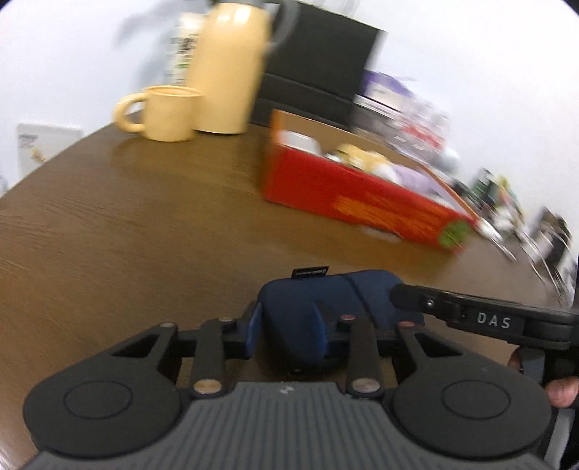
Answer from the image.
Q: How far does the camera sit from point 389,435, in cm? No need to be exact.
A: about 4 cm
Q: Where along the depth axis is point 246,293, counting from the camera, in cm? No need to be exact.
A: about 20 cm
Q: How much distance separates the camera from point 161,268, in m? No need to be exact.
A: about 0.19 m
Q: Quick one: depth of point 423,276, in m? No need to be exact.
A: about 0.30 m
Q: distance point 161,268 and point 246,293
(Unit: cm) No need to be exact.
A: about 7 cm
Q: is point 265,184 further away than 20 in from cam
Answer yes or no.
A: no
